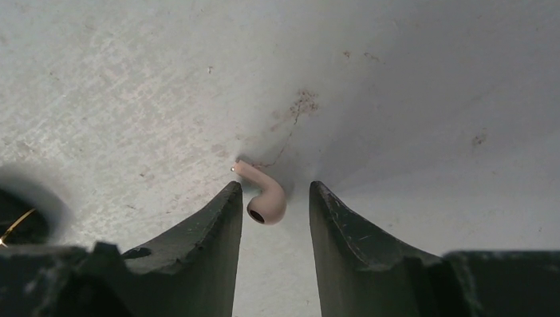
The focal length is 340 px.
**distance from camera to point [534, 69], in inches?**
5 inches

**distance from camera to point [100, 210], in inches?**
6 inches

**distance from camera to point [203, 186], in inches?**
6 inches

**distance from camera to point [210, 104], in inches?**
5 inches

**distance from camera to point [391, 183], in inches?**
6 inches

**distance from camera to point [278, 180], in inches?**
6 inches

